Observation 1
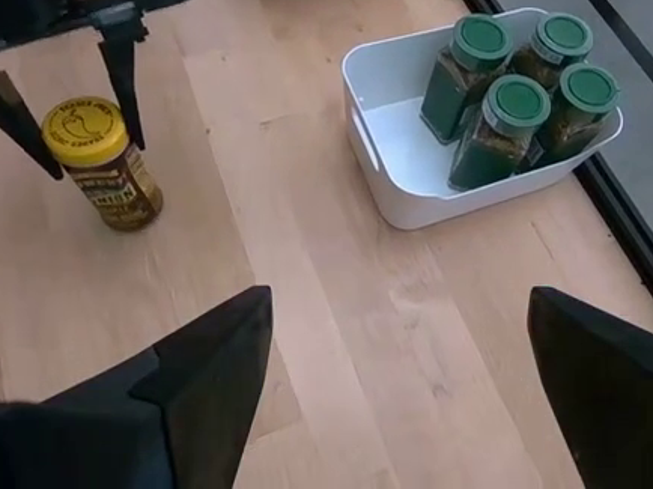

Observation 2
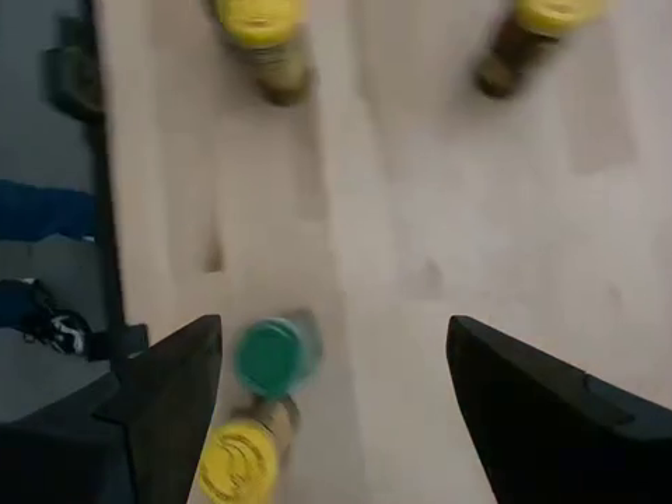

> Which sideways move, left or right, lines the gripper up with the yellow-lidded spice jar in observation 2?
right
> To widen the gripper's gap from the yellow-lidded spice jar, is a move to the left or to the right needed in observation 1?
right
